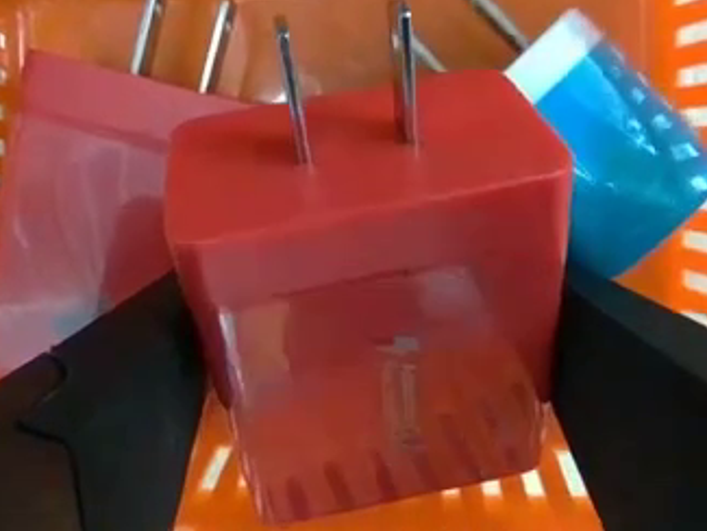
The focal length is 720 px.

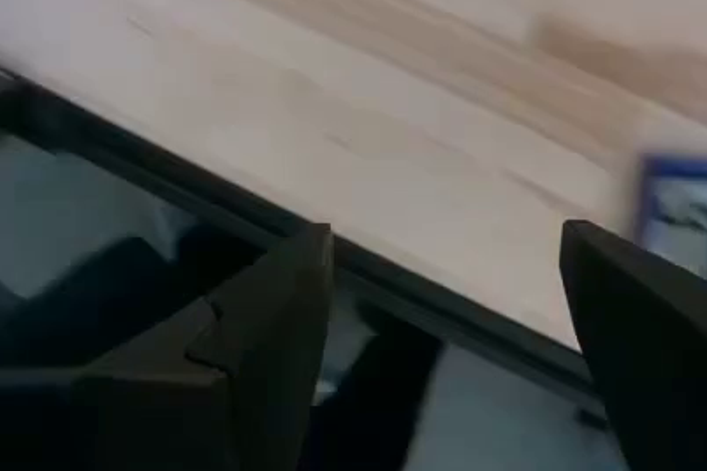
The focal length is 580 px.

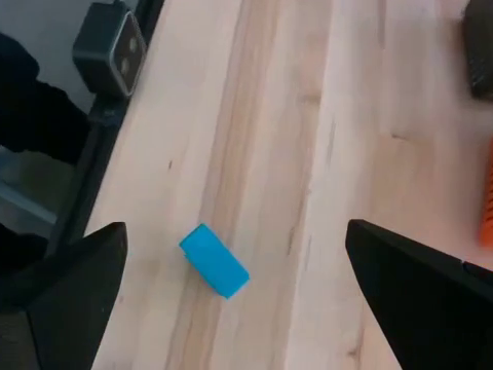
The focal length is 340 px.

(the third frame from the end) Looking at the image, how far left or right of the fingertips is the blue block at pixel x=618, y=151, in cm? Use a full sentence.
The lateral move that lines the hand up with the blue block at pixel x=618, y=151 is 3.3 cm right.
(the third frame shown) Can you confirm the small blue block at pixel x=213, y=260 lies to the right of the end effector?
No.
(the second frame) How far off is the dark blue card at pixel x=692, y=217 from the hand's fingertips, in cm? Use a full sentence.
From the end effector fingertips to the dark blue card at pixel x=692, y=217 it is 12.2 cm.
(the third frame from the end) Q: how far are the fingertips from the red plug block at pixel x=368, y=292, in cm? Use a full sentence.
Distance from the claw tips to the red plug block at pixel x=368, y=292 is estimated at 2.7 cm.
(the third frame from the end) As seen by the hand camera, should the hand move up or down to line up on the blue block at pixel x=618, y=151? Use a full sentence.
To aim directly at the blue block at pixel x=618, y=151, the end effector must shift, in its own camera frame, up.
